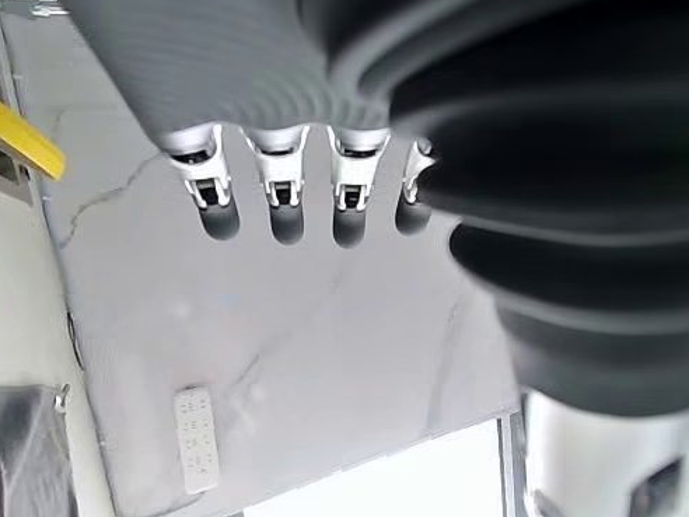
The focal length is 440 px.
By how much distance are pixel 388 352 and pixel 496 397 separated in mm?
390

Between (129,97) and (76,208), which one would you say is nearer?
(129,97)

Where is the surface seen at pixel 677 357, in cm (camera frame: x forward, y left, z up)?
(7.3, -5.7, -1.7)

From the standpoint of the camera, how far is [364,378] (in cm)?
101.1

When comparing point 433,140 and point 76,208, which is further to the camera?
point 76,208

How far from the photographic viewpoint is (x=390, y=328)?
1022mm

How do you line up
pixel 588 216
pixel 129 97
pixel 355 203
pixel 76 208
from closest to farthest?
pixel 588 216, pixel 129 97, pixel 355 203, pixel 76 208

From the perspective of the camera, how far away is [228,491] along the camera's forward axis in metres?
0.909

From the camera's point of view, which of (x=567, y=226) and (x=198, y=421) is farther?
(x=198, y=421)

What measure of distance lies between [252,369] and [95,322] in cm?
30.1

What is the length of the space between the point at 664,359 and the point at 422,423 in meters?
1.108

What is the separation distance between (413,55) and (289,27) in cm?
2.3

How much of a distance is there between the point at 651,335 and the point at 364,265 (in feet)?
2.979

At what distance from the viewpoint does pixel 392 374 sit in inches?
40.97

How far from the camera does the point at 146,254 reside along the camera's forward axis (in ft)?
2.667

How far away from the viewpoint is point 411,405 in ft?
3.522

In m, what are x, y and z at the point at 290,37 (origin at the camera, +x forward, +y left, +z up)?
(0.075, 0.009, 0.036)

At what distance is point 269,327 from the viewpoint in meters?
0.909

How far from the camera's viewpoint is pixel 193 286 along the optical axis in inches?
33.36

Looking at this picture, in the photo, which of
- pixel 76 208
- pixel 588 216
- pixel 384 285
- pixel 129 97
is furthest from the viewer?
pixel 384 285

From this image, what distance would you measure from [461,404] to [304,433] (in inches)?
17.26

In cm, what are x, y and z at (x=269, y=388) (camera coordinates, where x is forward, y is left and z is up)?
(92.2, 16.1, -28.1)

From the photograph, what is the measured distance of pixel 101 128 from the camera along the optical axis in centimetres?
77.3
